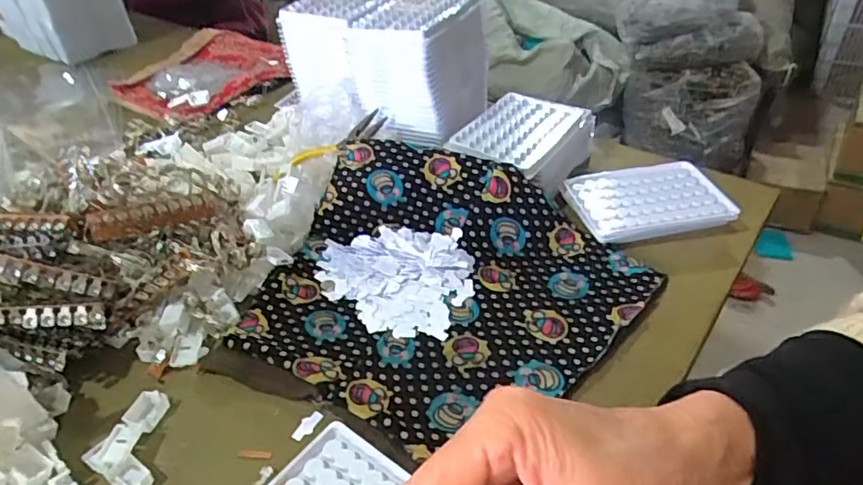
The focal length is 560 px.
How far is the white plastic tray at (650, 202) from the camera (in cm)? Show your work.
Endpoints: (562, 192), (740, 213)
True size: about 16.9 cm
Apparent size = sqrt((740 - 562)^2 + (213 - 192)^2) = 179 px
Depth = focal length * true size / apparent size = 560 * 16.9 / 179 = 52.9 cm
